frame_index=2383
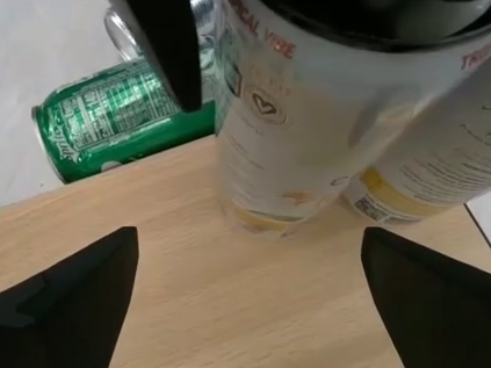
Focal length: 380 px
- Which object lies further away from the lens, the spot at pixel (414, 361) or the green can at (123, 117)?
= green can at (123, 117)
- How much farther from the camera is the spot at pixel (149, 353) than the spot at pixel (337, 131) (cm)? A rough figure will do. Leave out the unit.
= 9
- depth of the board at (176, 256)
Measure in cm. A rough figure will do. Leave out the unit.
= 20
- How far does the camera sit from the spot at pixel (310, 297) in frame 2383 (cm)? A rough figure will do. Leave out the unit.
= 19
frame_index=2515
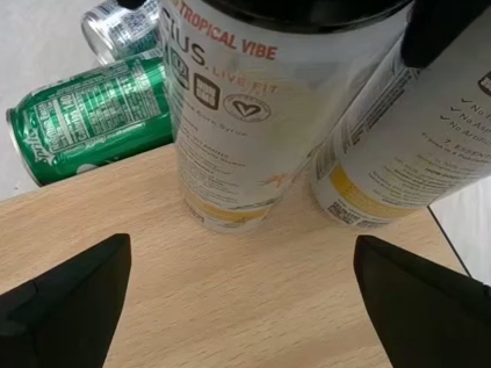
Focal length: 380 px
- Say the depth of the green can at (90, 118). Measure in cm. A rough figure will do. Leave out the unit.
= 20
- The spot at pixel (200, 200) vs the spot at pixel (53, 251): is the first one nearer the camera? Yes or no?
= yes
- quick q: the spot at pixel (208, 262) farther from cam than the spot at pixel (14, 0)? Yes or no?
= no
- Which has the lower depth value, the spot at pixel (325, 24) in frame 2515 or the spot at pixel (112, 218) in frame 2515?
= spot at pixel (325, 24) in frame 2515
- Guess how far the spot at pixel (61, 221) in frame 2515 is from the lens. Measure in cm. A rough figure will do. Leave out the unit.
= 20
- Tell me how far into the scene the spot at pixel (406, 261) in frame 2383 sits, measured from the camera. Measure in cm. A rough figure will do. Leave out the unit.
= 9
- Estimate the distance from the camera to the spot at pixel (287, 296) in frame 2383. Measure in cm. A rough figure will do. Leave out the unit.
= 19
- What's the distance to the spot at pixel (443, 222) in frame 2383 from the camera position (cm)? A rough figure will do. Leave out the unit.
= 21
